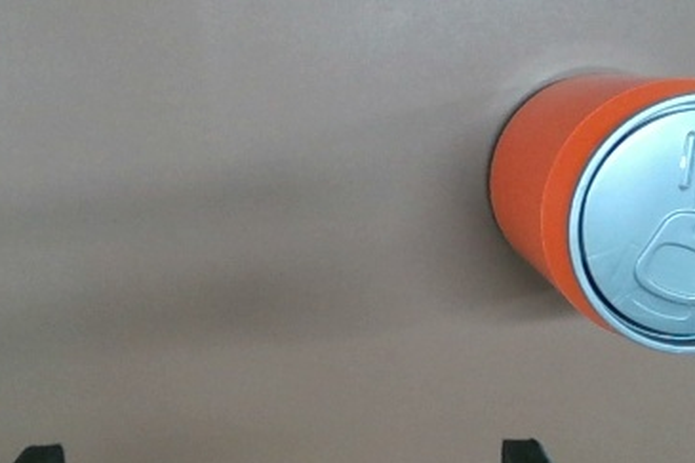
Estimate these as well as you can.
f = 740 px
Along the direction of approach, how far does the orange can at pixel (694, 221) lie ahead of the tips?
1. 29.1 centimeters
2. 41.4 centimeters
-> 1.
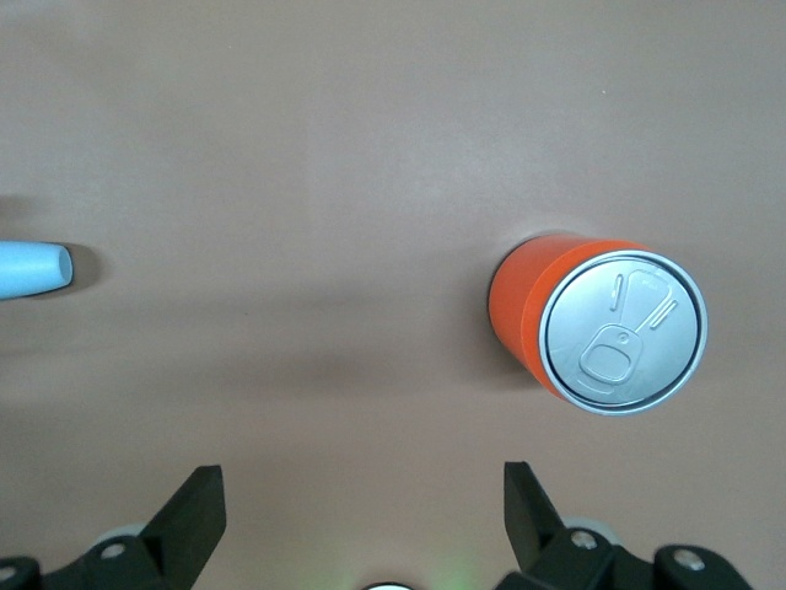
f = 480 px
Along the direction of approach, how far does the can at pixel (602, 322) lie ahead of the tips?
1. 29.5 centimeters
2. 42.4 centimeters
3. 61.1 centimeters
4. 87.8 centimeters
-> 1.
